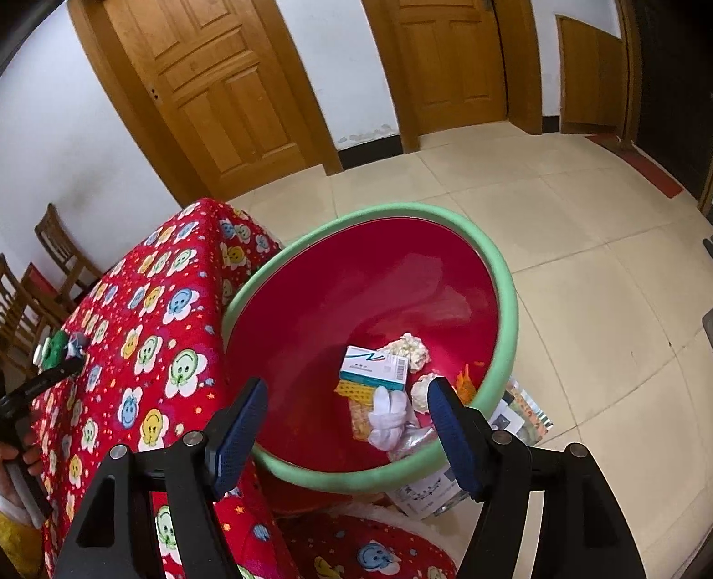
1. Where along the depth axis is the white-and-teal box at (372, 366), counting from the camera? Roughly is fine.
0.37m
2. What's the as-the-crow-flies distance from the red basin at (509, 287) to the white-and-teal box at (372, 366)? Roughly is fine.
0.25m
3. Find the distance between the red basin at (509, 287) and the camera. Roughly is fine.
0.16m
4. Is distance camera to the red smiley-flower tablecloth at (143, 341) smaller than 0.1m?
no
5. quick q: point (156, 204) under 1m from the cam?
no
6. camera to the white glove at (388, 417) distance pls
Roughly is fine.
0.32m
